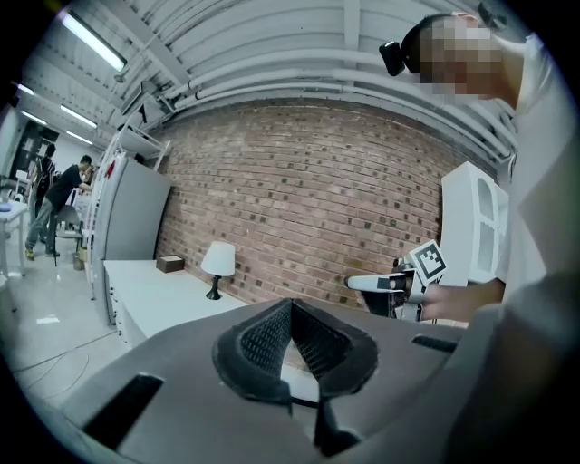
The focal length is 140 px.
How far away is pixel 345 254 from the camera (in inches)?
30.34

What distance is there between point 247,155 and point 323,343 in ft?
3.945

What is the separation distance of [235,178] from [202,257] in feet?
2.208

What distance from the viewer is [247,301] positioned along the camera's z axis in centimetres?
85.2

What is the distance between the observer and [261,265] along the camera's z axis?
86.3 centimetres

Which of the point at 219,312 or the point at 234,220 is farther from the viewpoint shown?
the point at 234,220

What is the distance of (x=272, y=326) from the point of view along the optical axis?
0.078 m

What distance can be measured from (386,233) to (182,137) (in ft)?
7.721

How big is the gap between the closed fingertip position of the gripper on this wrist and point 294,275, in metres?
0.736

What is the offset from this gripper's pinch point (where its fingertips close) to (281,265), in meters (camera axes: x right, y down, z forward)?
(-0.065, 0.154, 0.728)

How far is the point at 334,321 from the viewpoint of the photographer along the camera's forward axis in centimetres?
7.2

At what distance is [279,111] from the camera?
3.268 ft

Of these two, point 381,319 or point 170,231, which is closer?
point 381,319

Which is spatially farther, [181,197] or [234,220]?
[181,197]

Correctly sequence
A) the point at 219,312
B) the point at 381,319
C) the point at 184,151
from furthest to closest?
the point at 184,151 → the point at 219,312 → the point at 381,319

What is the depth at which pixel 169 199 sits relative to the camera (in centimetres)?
113.6

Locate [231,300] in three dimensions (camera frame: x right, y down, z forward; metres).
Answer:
(-0.398, 0.462, 0.824)

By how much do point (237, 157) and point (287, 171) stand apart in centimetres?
47.2

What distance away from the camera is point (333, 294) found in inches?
29.76

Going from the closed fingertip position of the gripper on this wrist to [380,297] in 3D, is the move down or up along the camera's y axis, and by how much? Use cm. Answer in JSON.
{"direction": "down", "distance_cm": 7.3}

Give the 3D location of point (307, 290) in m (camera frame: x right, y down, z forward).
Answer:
(0.104, 0.356, 0.789)

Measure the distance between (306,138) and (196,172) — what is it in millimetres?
1046

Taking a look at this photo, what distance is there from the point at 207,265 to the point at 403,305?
862 mm

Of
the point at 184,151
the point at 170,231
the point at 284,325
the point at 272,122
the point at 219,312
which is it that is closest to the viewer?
the point at 284,325

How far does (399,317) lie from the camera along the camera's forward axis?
18.2cm

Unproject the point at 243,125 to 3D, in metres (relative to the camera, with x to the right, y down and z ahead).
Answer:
(-0.442, -0.999, 1.051)

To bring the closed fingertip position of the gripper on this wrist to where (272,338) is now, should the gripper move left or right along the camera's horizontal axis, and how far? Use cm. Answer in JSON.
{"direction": "left", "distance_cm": 2.0}
